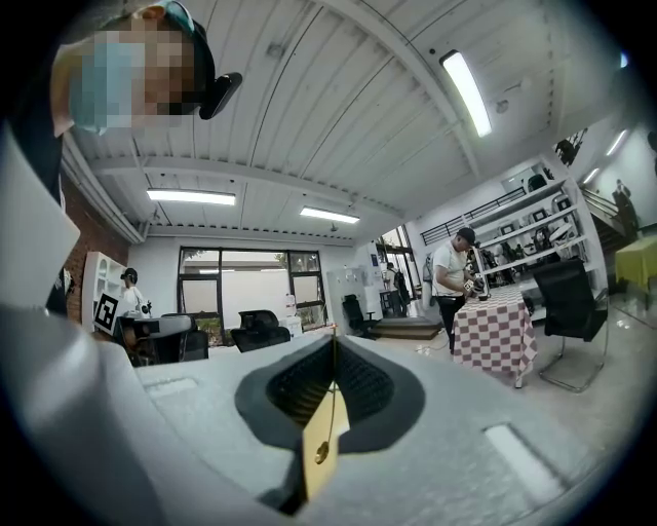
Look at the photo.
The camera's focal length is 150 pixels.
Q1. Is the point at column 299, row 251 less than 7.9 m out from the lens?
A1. Yes

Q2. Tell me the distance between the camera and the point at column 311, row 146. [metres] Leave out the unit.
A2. 1.77

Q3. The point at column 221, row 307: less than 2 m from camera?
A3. No

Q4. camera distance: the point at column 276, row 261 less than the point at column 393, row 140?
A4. No

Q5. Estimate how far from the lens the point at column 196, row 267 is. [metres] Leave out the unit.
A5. 3.06

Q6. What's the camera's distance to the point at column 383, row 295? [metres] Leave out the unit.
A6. 5.49

